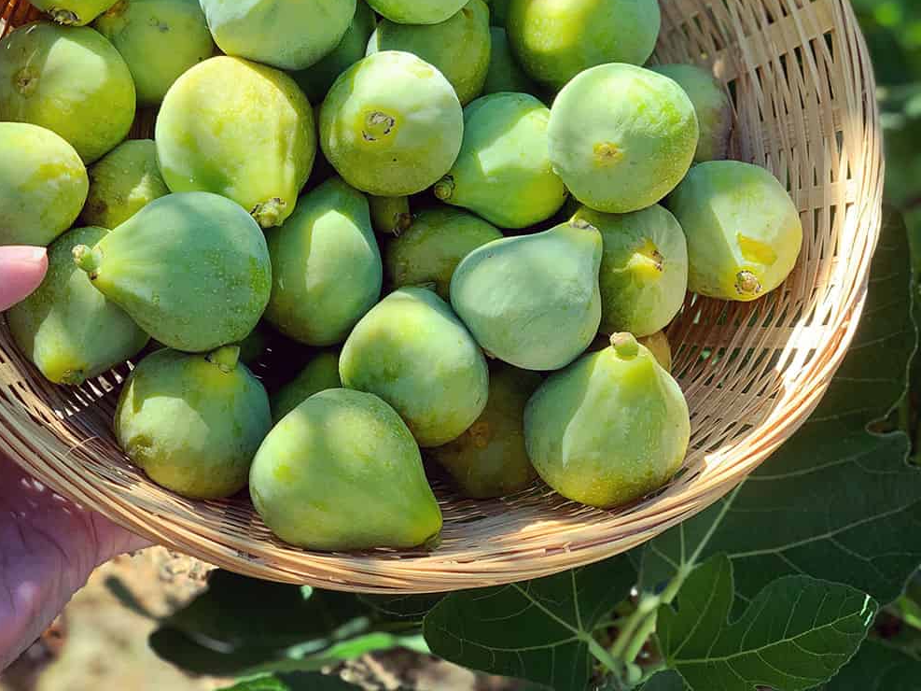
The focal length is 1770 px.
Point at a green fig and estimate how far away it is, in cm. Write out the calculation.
Position in the image: (186, 271)
Edges: (74, 248), (271, 287)
Size in pixels = √((271 - 74)² + (287 - 248)²) = 201 px
True size ≈ 5.5 cm
Depth = focal length · true size / size in pixels = 1770 · 5.5 / 201 = 48.4 cm
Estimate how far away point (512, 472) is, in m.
0.517
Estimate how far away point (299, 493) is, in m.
0.468
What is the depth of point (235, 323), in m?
0.486
